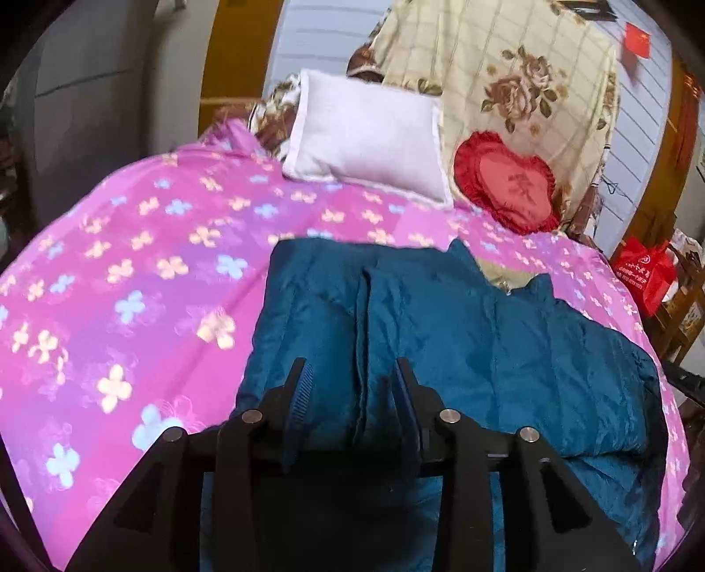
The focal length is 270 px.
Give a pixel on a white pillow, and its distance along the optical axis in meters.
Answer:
(370,136), 0.545 meters

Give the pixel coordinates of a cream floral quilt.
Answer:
(506, 66)

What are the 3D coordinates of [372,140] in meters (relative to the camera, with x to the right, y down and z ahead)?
(0.045, -0.354, 0.546)

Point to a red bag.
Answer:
(643, 272)

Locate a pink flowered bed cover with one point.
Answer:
(132,272)

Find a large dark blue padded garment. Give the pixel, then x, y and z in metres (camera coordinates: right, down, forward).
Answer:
[440,334], at (0.056, 0.025, 0.166)

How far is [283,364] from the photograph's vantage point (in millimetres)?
150

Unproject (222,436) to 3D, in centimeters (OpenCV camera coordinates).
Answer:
(-3.8, 4.1, 6.4)

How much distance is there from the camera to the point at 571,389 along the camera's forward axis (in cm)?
15.1

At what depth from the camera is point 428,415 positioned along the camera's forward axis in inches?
3.18

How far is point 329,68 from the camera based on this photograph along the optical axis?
0.746 meters

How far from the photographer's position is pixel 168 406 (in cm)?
15.0

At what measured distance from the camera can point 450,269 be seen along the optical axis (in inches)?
11.81

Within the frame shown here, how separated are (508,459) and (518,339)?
13.7 cm

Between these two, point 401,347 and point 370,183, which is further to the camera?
point 370,183

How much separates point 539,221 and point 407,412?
0.936 metres

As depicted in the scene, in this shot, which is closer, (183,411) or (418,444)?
(418,444)

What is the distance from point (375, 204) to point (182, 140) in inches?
47.15

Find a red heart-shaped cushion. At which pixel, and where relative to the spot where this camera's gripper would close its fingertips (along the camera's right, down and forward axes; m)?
(506,181), offset (0.500, -0.407, 0.595)

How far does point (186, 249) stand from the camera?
0.927ft

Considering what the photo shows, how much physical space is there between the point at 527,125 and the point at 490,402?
3.227 feet

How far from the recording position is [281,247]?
0.791 ft

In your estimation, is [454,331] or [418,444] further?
[454,331]
